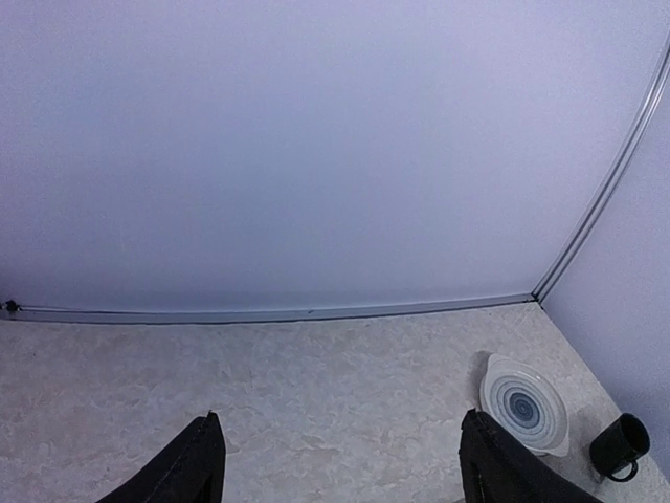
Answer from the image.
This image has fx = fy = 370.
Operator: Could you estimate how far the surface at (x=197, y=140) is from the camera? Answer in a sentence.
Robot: The camera sees the surface at (x=197, y=140) at a depth of 39.3 centimetres.
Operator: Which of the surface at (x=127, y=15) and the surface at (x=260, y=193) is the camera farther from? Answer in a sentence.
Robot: Of the two, the surface at (x=127, y=15) and the surface at (x=260, y=193), the farther is the surface at (x=260, y=193).
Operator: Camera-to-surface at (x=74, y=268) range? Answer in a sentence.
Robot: The distance from the camera to the surface at (x=74, y=268) is 42.9 centimetres.
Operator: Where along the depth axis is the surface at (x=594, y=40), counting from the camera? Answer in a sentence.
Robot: Relative to the camera, the surface at (x=594, y=40) sits at a depth of 45.6 centimetres.
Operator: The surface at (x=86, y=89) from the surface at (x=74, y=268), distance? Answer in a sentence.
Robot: The estimated distance from the surface at (x=74, y=268) to the surface at (x=86, y=89) is 25.2 centimetres.
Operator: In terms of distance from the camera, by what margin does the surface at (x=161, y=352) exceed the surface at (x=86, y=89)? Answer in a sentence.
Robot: The camera's distance to the surface at (x=161, y=352) is greater than its distance to the surface at (x=86, y=89) by 14.3 centimetres.
